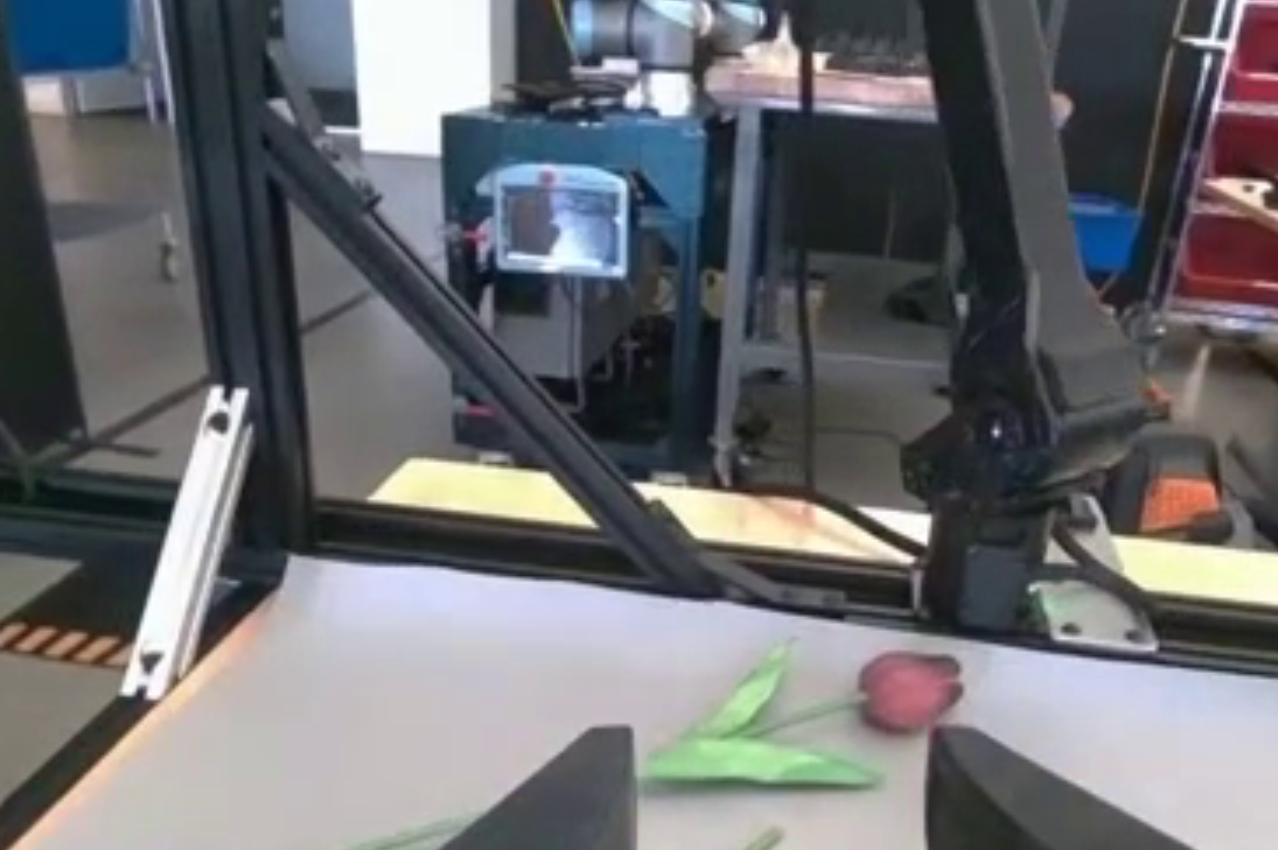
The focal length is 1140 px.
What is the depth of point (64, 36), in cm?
336.7
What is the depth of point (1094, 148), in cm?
378.3
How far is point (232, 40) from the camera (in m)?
0.467
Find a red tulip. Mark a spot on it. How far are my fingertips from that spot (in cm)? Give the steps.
Where the fingertips would meet: pixel (790, 768), depth ≈ 10.9 cm
Red tulip: pixel (912, 683), depth ≈ 48.7 cm
Ahead = object depth - fingertip depth = 48.7 - 10.9 = 37.8 cm
Right of the fingertips ≈ 8.9 cm
Down from the fingertips ≈ 2.8 cm
Distance = √(ahead² + right² + down²) = √(37.8² + 8.9² + 2.8²) = 38.9 cm
